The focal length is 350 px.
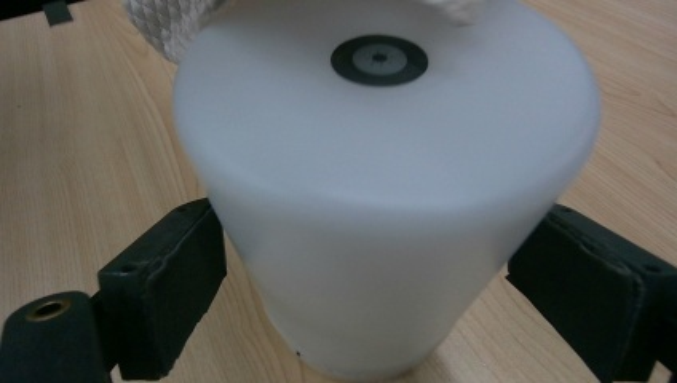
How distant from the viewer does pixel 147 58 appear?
0.941 feet

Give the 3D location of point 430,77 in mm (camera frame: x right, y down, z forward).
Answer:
(17, -21, 63)

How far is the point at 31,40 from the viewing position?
1.018 ft

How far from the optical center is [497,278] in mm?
164

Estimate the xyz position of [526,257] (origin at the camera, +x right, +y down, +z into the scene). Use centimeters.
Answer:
(4.7, 1.6, 8.6)

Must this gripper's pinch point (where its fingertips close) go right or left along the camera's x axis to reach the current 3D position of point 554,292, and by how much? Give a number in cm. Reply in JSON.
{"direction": "right", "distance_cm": 4.1}

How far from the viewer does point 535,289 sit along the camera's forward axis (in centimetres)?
8.4

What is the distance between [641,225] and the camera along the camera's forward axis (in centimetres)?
17.9

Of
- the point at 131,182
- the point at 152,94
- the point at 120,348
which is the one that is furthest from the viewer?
the point at 152,94

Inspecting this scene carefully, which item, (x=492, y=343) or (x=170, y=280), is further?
(x=492, y=343)

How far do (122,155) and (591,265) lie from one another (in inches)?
9.64

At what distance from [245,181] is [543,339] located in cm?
15.4

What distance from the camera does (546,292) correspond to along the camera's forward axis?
81 millimetres

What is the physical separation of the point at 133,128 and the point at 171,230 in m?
0.200

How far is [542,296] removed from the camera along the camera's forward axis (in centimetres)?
8.3

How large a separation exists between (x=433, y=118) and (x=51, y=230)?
8.59 inches

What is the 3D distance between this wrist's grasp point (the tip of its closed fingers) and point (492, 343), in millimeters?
88

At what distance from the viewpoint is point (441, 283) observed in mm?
62

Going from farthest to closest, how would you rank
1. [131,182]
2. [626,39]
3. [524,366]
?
[626,39], [131,182], [524,366]

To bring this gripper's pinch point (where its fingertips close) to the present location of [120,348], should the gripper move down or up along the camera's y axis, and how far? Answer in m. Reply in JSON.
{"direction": "down", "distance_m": 0.019}

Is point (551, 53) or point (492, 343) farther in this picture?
point (492, 343)

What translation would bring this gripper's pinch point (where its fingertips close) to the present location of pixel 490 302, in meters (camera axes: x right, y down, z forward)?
(0.061, 0.042, 0.045)

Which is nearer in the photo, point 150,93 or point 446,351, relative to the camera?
point 446,351

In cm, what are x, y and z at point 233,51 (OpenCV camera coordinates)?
(-2.0, -2.7, 6.6)

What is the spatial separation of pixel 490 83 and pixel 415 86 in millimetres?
14

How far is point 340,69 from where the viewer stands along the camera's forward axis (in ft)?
0.211

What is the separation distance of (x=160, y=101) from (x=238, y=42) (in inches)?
8.60
